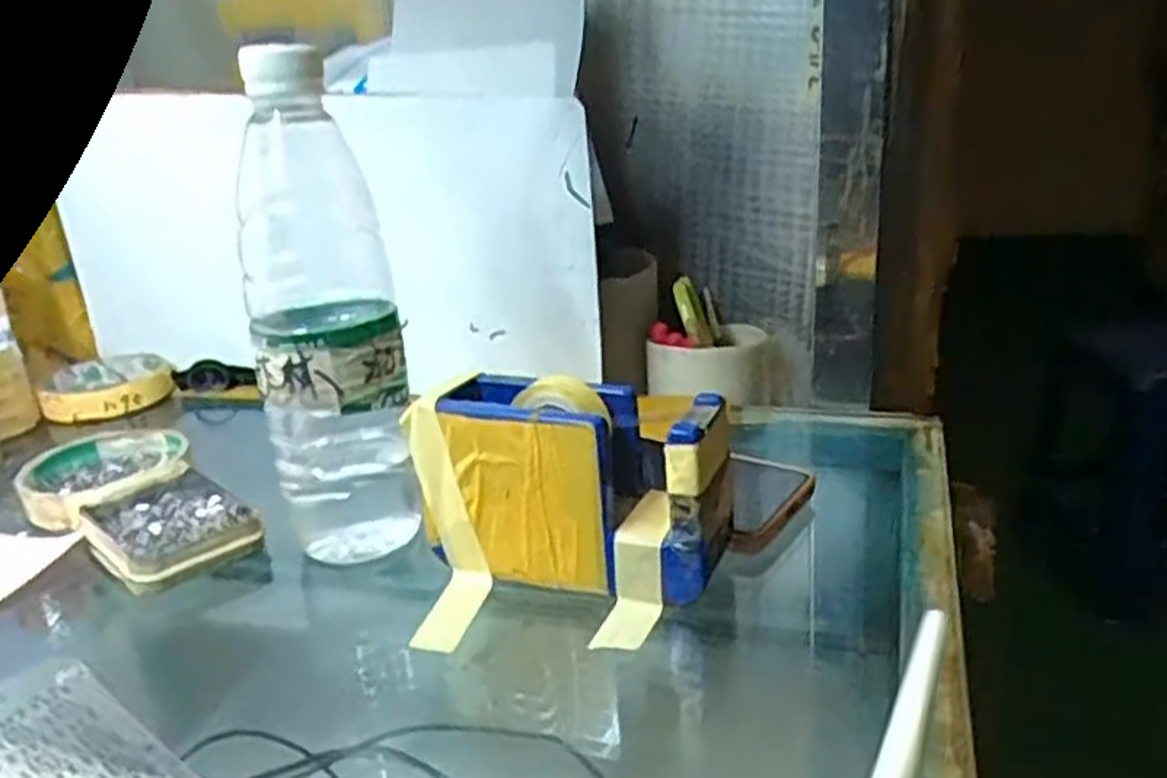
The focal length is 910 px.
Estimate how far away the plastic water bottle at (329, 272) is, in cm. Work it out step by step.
Opposite edges: (276, 42), (359, 564)
True span: about 23.7 cm
Apparent span = sqrt((359 - 276)^2 + (564 - 42)^2) = 529 px
Distance from the camera = focal length * true span / apparent span = 910 * 23.7 / 529 = 40.8 cm
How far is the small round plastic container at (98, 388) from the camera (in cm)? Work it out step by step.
Opposite edges: (38, 402), (173, 375)
True span: about 10.1 cm
Apparent span = sqrt((173 - 38)^2 + (402 - 375)^2) = 138 px
Distance from the camera = focal length * true span / apparent span = 910 * 10.1 / 138 = 66.6 cm
